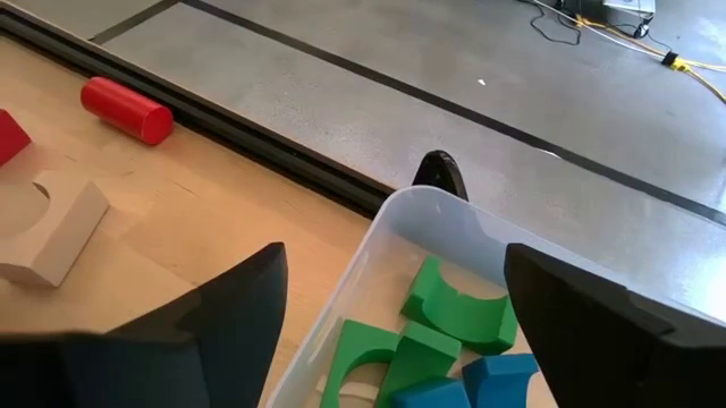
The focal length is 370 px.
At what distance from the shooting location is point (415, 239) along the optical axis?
0.253m

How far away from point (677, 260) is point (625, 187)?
13.50 inches

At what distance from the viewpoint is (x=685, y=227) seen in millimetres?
1487

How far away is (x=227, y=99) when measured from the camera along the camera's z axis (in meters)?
1.551

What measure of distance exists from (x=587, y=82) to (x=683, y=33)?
1.131 meters

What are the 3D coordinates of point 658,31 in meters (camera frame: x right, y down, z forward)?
(1.970, -1.137, 2.418)

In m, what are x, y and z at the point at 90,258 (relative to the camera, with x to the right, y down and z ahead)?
(-0.169, 0.035, 0.227)

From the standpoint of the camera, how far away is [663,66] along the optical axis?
7.166 ft

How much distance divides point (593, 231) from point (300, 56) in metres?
1.498

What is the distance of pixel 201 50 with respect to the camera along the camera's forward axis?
1715mm

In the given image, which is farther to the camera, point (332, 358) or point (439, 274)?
point (439, 274)

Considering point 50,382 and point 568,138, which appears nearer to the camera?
point 50,382

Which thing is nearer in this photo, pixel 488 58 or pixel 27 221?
pixel 27 221

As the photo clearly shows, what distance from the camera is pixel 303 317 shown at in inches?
8.78

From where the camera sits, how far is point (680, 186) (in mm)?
1620

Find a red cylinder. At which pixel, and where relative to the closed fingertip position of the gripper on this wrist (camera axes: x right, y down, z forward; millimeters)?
(125, 110), offset (-183, -86, 159)

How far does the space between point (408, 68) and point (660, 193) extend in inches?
49.71

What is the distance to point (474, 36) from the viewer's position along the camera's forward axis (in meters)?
2.099
